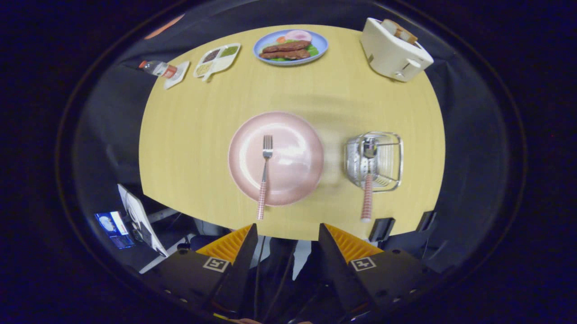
Q1. How far back from the lens is the spoon at column 368, row 189?
A) 113 mm
B) 280 mm
C) 178 mm
A1. C

Q2. Tell me the distance between the camera and the pink plate at column 297, row 158.
A) 288 mm
B) 194 mm
A2. A

Q3. Which of these two is further from the camera: the desk at column 190, row 135, the surface at column 324, row 66?
A) the surface at column 324, row 66
B) the desk at column 190, row 135
A3. B

Q4. Which is farther from the spot the photo was taken from, the surface at column 202, row 173 or the surface at column 404, row 186?
A) the surface at column 202, row 173
B) the surface at column 404, row 186
A4. A

Q5. I need to know: is the surface at column 326, row 206 over 230 mm from the camera?
A) No
B) Yes
A5. B

Q6. Camera distance of the fork at column 265, row 178?
A) 166 mm
B) 496 mm
C) 287 mm
D) 857 mm
A6. C

